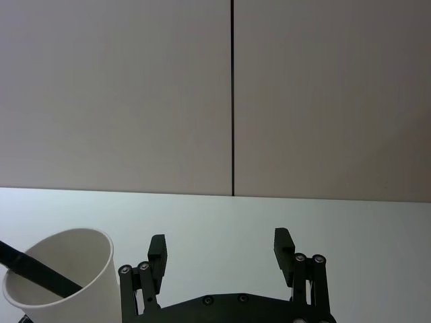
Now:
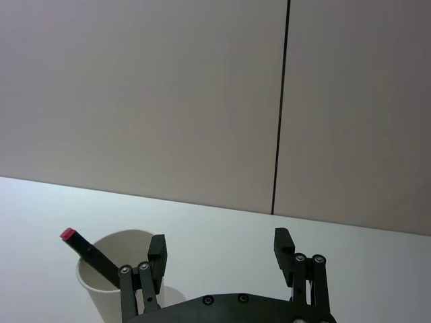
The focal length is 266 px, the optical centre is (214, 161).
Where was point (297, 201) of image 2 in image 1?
[256, 180]
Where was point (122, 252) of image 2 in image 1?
[65, 255]
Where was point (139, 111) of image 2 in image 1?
[78, 96]
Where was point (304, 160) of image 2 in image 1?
[260, 137]
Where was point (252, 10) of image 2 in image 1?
out of view
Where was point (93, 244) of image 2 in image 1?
[25, 252]
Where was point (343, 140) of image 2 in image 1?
[297, 113]
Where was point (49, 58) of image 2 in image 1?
out of view
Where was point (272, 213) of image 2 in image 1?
[233, 195]
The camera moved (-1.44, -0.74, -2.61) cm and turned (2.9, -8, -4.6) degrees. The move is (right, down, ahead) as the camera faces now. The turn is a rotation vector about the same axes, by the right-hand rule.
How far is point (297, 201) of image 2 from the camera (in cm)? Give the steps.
Match in image 1: (256, 180)
Lens distortion: small
Corrected for the turn = (256, 180) rotated by (-2.9, 8, 4.6) degrees = (293, 199)
Parallax in x = 293 - 297 = -4 px, too small to triangulate
Estimated depth: about 49.0 cm
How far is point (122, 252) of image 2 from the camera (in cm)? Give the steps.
Match in image 1: (65, 255)
Lens distortion: small
Corrected for the turn = (65, 255) rotated by (-2.9, 8, 4.6) degrees = (101, 253)
Parallax in x = 101 - 122 = -21 px
Pixels from centre = 101 - 214 = -113 px
Depth = (focal length * move right - pixels from centre * move ahead) / parallax = (266 * (-1.44) - (-113) * (-2.61)) / (-21) = (-383.04 - 294.93) / (-21) = -677.97 / (-21) = 32.3 cm
